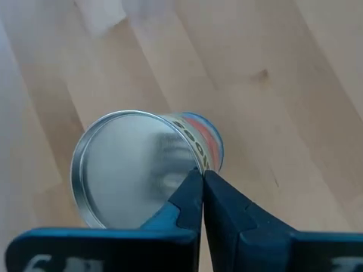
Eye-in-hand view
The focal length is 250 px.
What depth does the camera see the spot at pixel column 0, row 181 at? Use centimetres. Number only.

28.5

Camera-to-spot at pixel column 268, row 197 range? Use centimetres. Number only.

21.5

Which is farther from the spot the photo was taken from, the spot at pixel column 47, row 146 or the spot at pixel column 237, row 44?

spot at pixel column 47, row 146

